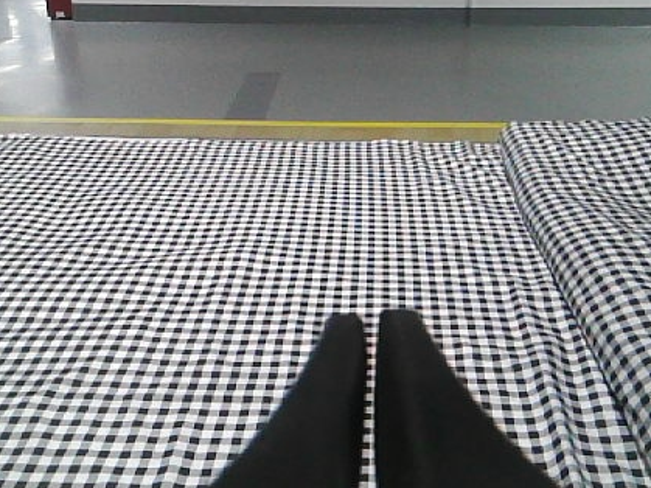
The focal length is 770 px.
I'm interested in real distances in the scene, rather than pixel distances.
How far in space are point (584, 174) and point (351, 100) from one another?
218.6 cm

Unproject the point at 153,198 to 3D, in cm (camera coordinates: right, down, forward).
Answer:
(-27.5, -7.4, 125.0)

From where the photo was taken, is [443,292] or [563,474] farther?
[443,292]

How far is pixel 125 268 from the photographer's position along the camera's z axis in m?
1.053

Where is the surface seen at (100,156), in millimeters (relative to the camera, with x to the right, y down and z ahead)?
(-407, -160, 1416)

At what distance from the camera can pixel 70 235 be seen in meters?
1.142

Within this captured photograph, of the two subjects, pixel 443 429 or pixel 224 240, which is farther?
pixel 224 240

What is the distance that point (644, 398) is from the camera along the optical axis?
28.73 inches

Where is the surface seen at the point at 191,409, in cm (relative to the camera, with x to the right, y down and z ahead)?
(-13.2, 16.3, 79.6)

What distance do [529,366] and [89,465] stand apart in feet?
1.480

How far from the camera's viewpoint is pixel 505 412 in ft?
2.578

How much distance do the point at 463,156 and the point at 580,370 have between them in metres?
0.622

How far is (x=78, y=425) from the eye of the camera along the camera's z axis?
78.0 cm

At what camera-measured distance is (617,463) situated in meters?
0.724

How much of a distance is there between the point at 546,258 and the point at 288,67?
290.4cm

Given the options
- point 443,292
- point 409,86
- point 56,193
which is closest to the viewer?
point 443,292

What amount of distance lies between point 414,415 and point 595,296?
2.792ft

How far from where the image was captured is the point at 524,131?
133.3 centimetres

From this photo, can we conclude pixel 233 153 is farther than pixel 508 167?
Yes

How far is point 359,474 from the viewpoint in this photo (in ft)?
0.279

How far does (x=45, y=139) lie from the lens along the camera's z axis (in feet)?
4.930

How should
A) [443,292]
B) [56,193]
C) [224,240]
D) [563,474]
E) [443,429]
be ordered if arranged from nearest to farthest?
[443,429] → [563,474] → [443,292] → [224,240] → [56,193]

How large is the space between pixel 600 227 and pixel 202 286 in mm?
523
